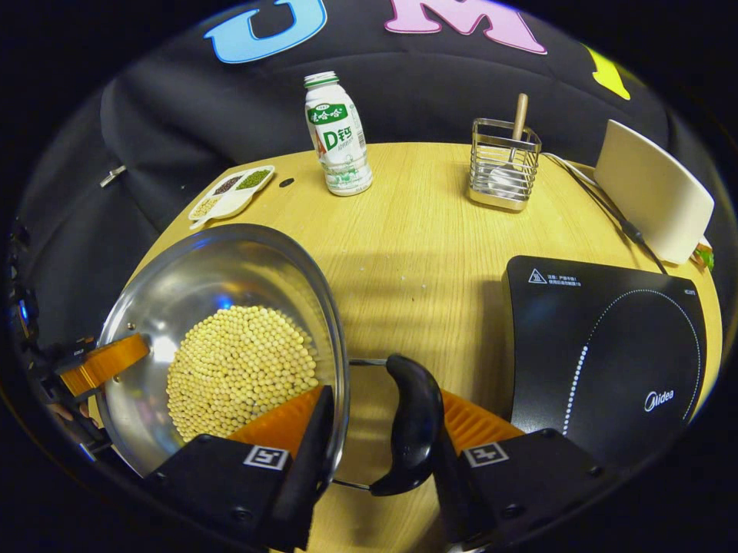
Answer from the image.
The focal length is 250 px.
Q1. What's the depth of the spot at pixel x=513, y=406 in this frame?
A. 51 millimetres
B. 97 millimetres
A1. B. 97 millimetres

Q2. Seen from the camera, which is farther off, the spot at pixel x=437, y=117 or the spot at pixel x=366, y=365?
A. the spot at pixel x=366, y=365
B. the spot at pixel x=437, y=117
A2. B. the spot at pixel x=437, y=117

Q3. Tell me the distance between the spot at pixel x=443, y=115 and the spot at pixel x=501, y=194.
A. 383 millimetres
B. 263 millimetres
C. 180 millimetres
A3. A. 383 millimetres

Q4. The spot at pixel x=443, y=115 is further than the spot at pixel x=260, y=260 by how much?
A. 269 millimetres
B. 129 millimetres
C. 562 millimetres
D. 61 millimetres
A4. A. 269 millimetres

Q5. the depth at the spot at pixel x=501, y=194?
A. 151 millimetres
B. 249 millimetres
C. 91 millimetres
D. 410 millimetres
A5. B. 249 millimetres

